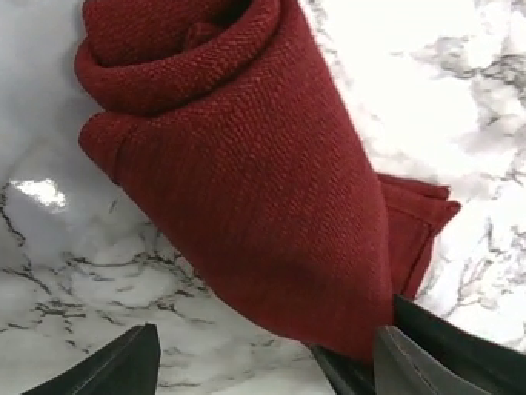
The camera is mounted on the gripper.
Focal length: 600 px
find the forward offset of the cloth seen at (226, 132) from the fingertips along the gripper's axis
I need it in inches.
1.0
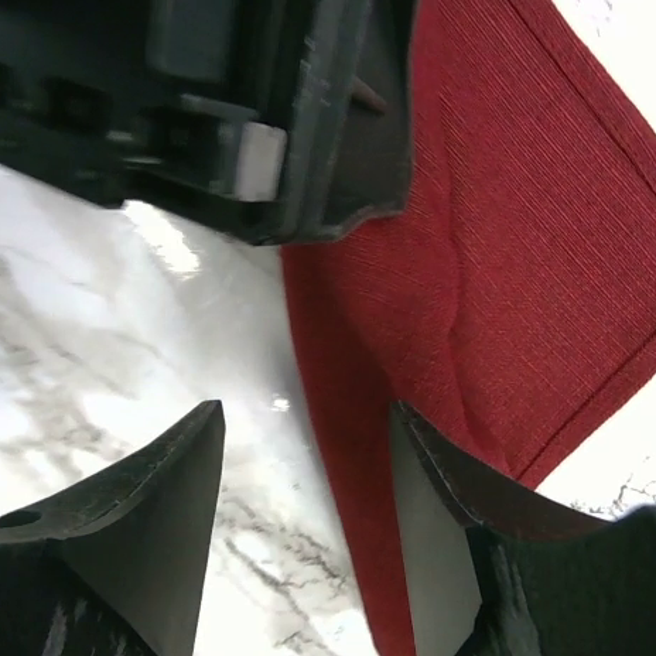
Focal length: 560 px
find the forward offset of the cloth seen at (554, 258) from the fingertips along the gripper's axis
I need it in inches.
2.2
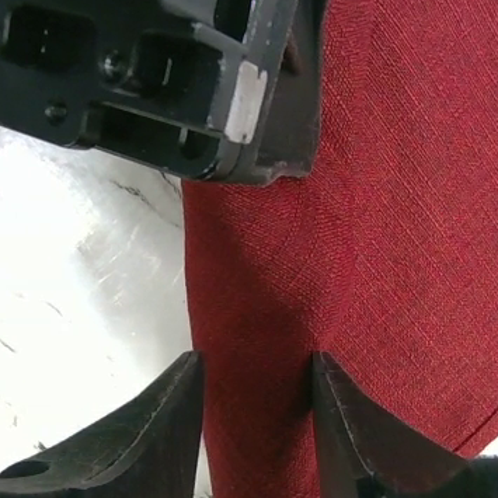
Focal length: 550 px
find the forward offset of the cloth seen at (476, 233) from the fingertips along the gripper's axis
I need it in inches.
2.2
